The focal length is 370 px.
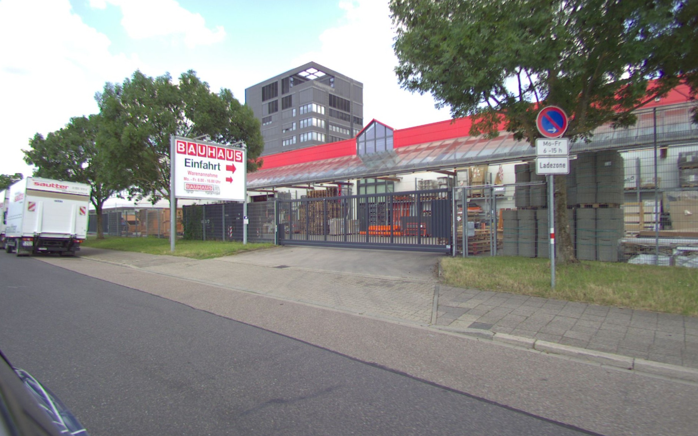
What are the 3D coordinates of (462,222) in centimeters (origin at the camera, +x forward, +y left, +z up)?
(1306, -397, -17)

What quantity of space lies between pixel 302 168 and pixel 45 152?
22.1m

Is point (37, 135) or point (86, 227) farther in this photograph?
point (37, 135)

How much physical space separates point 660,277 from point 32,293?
13.3 meters

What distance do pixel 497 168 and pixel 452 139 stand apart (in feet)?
13.9

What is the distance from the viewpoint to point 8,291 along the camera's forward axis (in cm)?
832

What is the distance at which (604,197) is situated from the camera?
10.7m

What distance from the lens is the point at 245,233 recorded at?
20746mm

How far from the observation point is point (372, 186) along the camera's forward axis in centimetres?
3424

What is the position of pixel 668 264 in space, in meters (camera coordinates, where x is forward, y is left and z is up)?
(9.69, -8.23, -1.18)

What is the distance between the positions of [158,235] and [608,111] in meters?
31.0

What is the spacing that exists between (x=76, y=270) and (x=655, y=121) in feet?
60.0

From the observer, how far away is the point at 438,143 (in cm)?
2966

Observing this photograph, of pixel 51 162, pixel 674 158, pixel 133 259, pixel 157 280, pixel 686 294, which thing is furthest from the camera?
pixel 51 162

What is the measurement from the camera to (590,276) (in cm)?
769

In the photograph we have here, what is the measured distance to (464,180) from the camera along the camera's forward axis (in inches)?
1064

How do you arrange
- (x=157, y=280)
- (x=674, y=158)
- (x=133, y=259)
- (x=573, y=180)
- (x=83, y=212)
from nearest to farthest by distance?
1. (x=157, y=280)
2. (x=573, y=180)
3. (x=133, y=259)
4. (x=83, y=212)
5. (x=674, y=158)

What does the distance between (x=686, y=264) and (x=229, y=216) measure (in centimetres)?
2105

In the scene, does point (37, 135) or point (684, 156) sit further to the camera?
point (37, 135)

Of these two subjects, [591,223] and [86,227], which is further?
[86,227]

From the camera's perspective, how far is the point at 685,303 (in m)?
5.81

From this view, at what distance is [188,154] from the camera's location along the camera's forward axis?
18338 millimetres

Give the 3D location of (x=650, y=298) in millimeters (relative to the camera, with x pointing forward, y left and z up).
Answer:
(6098, -4892, -1271)
